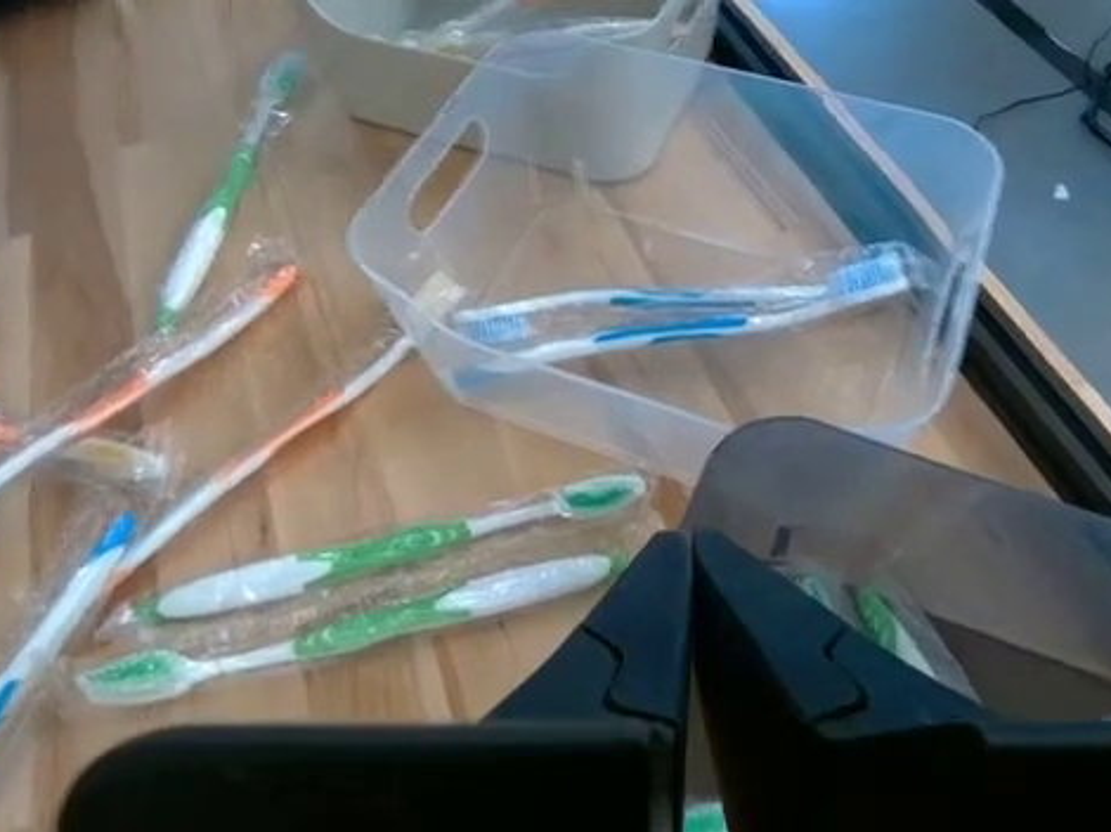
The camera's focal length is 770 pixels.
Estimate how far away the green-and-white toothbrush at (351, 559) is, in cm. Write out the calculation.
Real span ≈ 19.6 cm
Opposite edges: (104, 622), (645, 486)
Span in pixels = √((645 - 104)² + (622 - 486)²) = 558 px
Depth = focal length × real span / span in pixels = 770 × 19.6 / 558 = 27.0 cm
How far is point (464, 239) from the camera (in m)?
0.321
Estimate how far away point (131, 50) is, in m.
0.446
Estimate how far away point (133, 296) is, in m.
0.346
